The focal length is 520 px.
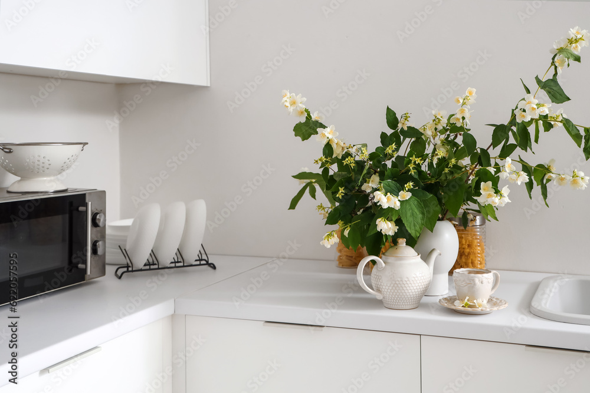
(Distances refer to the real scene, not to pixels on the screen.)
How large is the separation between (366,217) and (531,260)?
0.60m

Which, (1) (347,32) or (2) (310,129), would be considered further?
(1) (347,32)

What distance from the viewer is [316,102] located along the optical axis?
1.66 m

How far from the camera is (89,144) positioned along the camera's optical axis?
1.75m

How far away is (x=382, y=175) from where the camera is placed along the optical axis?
3.89ft

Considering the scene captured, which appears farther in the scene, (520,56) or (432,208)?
(520,56)

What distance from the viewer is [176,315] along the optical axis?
4.08 ft

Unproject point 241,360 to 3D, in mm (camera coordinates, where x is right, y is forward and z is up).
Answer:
(-121, 1188, -371)

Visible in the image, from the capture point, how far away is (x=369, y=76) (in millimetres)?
1590

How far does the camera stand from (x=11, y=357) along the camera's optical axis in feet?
2.80

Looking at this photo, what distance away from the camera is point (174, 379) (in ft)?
4.08

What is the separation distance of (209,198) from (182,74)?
0.43 m

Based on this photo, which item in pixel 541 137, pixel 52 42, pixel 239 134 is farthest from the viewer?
pixel 239 134

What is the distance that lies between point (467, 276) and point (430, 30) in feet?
2.58

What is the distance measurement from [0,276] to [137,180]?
0.83 meters

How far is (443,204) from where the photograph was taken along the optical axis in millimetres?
1224

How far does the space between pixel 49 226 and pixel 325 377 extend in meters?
0.72

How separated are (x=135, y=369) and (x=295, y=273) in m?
0.52

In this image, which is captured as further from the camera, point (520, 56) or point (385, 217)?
point (520, 56)

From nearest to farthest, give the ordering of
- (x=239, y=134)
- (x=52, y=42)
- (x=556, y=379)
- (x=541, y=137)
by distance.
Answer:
(x=556, y=379)
(x=52, y=42)
(x=541, y=137)
(x=239, y=134)

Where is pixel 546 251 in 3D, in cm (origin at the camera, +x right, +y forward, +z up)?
(70, 146, -15)

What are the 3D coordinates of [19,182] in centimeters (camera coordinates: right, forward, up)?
(-65, 124, 3)

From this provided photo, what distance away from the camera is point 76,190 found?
53.4 inches
